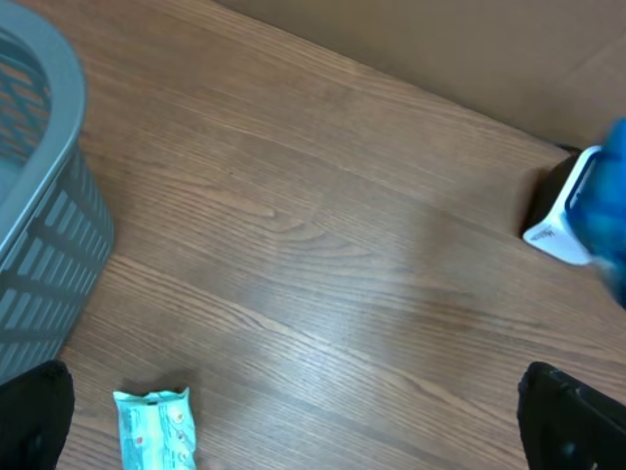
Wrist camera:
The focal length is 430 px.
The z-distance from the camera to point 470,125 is 60.7 centimetres.
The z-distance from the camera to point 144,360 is 44.5 centimetres.
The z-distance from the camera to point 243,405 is 45.1 centimetres.
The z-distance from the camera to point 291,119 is 56.0 centimetres.
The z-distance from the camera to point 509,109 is 59.9 centimetres.
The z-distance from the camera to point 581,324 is 55.2 centimetres.
